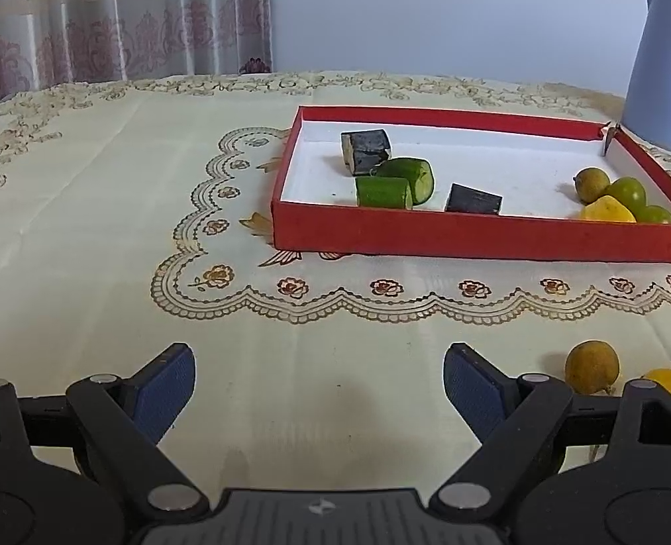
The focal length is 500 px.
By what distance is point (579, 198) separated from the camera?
1.235ft

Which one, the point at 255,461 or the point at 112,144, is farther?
the point at 112,144

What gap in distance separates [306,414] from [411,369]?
0.056 meters

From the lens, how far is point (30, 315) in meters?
0.245

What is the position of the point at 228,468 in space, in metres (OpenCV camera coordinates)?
(-0.042, 0.078, 0.183)

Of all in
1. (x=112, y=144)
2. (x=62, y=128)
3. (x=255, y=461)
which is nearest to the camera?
(x=255, y=461)

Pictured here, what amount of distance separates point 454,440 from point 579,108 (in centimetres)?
57.4

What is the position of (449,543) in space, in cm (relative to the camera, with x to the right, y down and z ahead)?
(1.4, 3.3, 5.3)

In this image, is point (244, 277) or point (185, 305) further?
point (244, 277)

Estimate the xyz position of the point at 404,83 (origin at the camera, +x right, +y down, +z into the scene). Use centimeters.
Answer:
(9.4, -25.3, 62.9)

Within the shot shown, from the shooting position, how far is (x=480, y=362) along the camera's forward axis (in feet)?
0.420

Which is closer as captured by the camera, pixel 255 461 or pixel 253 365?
pixel 255 461

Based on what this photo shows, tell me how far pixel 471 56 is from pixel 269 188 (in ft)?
3.288

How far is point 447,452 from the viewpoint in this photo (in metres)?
0.192

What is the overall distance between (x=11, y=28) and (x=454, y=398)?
0.917 m

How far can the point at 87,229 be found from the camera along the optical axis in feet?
1.049

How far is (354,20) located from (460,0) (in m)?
0.295

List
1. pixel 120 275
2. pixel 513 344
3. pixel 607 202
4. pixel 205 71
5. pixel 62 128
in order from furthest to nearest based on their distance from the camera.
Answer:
pixel 205 71 > pixel 62 128 > pixel 607 202 > pixel 120 275 > pixel 513 344

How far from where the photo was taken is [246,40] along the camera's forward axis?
1.294 metres

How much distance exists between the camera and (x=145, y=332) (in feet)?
0.798

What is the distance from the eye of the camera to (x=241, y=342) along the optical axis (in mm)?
242

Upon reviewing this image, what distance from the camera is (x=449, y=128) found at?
0.439 meters

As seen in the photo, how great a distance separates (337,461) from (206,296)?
125mm
